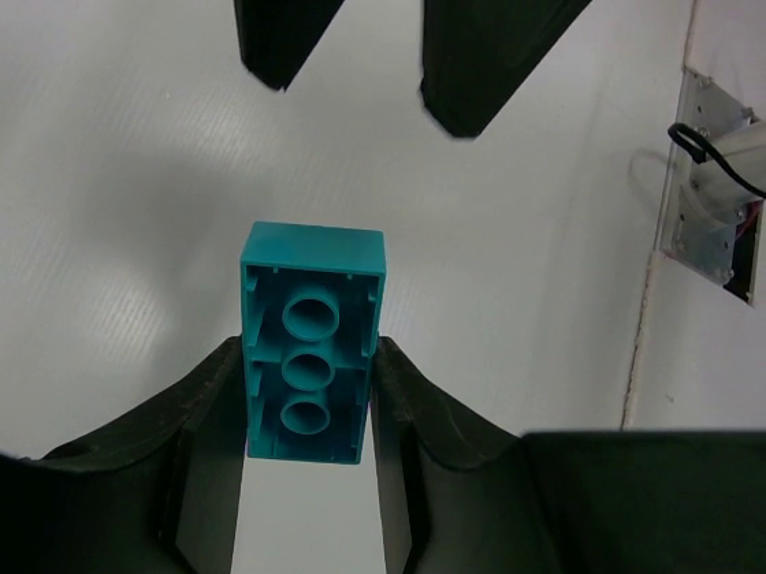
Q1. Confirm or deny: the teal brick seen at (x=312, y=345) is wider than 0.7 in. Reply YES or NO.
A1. YES

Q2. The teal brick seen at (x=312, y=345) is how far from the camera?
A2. Roughly 128 mm.

